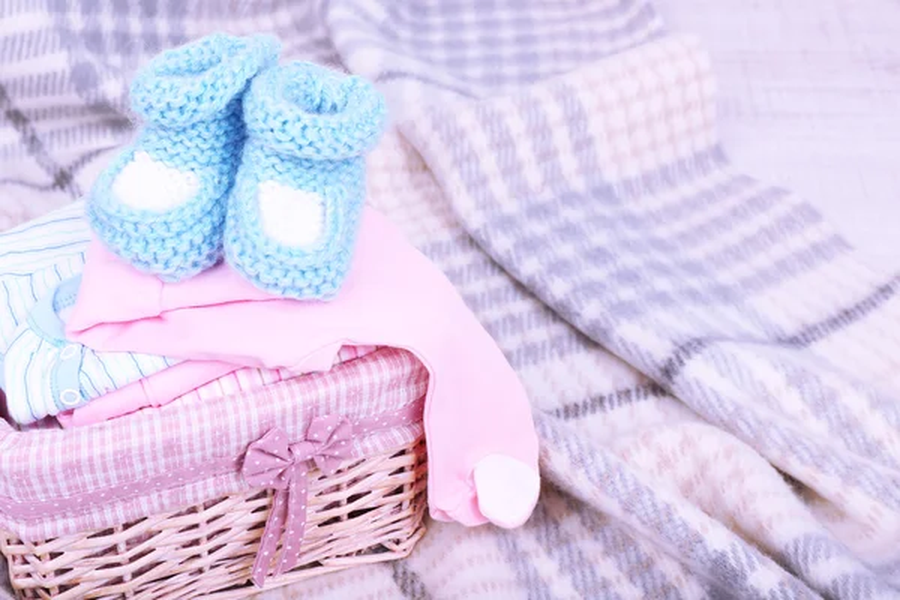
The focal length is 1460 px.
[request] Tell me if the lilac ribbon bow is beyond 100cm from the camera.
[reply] No
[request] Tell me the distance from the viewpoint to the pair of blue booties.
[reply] 57.6cm
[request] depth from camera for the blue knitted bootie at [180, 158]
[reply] 57.3cm
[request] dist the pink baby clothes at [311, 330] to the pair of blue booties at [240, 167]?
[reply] 7.0cm
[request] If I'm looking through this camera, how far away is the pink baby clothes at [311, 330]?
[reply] 57.4cm
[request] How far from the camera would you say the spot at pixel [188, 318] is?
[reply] 58.2cm
